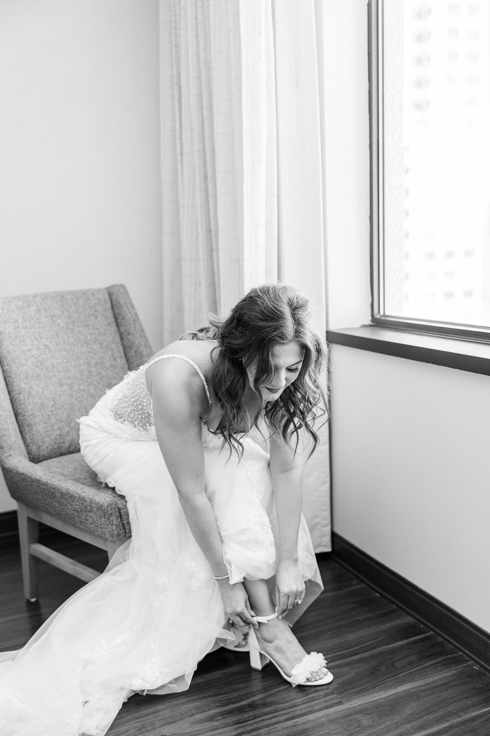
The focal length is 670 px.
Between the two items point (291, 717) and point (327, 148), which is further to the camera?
point (327, 148)

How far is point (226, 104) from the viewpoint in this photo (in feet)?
7.41

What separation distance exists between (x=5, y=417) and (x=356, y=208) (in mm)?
1312

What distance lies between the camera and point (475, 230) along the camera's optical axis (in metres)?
1.85

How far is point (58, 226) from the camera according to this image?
105 inches

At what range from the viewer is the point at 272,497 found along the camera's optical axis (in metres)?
1.79

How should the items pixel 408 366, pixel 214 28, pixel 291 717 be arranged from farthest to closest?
pixel 214 28, pixel 408 366, pixel 291 717

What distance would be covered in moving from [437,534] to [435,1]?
1496mm

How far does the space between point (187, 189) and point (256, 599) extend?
155 cm

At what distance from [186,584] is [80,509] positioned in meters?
0.37

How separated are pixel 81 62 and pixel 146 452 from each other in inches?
64.8

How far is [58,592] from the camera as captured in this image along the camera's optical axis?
221cm

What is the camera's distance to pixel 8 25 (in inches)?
97.5

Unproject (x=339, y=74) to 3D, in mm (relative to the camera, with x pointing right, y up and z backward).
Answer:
(299, 925, -2125)

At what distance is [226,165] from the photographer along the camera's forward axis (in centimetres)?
230

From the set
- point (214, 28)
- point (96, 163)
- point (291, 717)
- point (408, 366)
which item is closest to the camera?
point (291, 717)

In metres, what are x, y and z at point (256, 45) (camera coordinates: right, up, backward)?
(0.03, 1.00, -2.09)

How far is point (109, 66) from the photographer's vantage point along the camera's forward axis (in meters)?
2.66

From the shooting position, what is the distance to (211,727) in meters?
1.53

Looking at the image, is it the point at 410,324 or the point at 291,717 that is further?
the point at 410,324

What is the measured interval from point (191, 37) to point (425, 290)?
1.24m

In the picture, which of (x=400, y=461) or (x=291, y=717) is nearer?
(x=291, y=717)

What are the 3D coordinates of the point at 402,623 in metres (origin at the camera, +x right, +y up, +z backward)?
(0.45, -0.73, -1.93)
